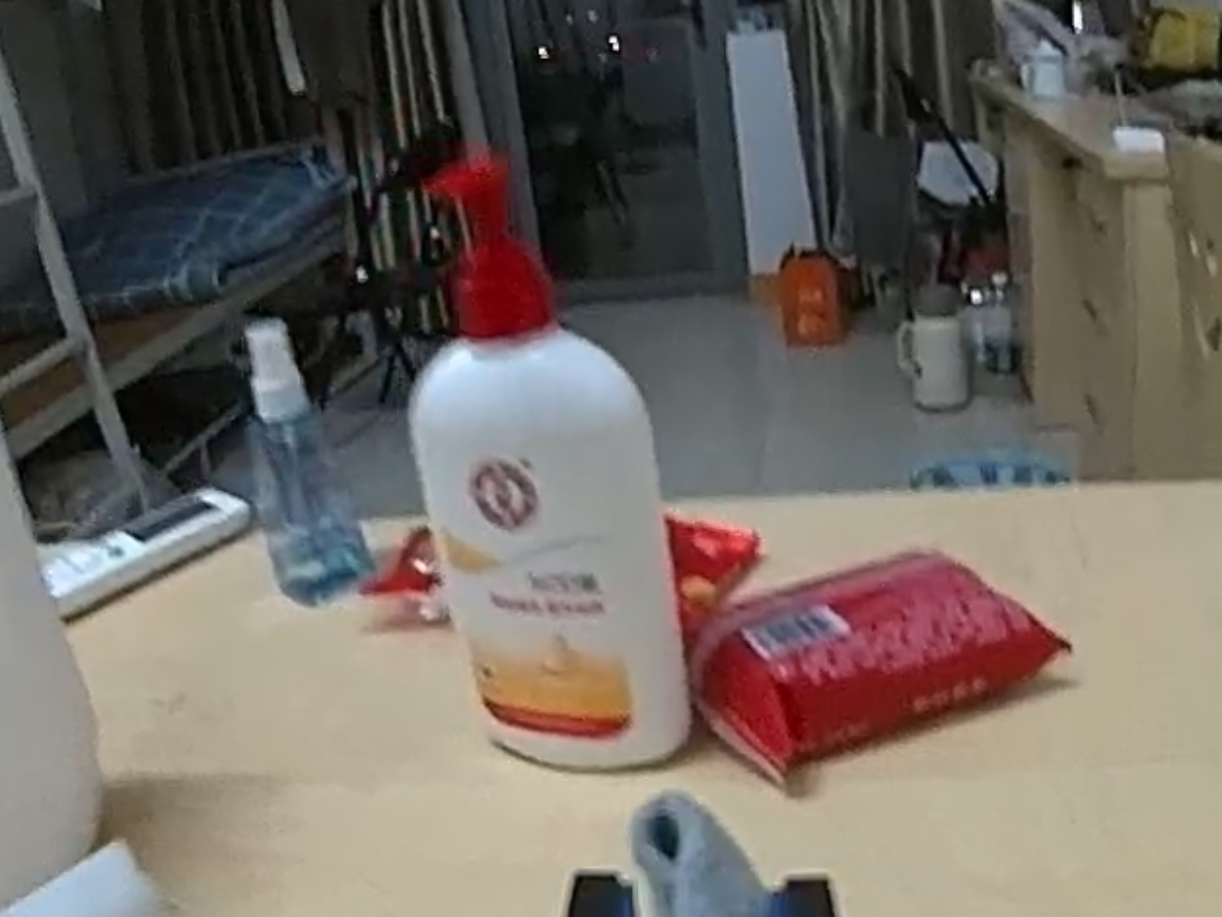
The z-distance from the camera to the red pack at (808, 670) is 37.9 cm.
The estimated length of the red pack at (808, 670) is 11.2 cm.
